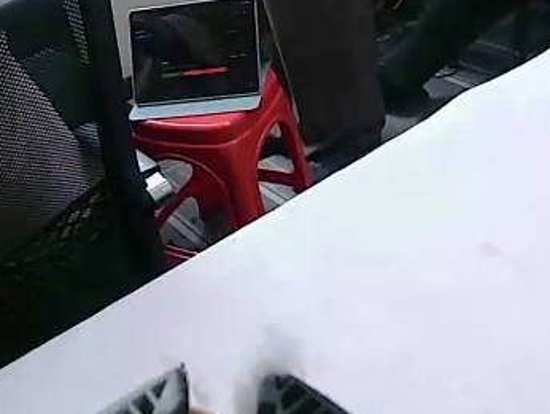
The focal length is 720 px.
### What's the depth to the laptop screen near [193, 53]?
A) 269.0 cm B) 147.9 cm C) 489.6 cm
B) 147.9 cm

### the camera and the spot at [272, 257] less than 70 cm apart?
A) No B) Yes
B) Yes

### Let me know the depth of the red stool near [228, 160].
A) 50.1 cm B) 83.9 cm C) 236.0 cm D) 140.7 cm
D) 140.7 cm

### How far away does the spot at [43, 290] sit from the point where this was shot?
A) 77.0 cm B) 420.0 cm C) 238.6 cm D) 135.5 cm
A) 77.0 cm

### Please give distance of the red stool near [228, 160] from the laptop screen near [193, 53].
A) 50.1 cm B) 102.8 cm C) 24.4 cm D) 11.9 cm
C) 24.4 cm

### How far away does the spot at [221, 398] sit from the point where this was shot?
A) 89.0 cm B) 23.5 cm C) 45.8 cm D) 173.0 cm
C) 45.8 cm

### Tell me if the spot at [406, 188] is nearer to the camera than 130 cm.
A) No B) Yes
B) Yes

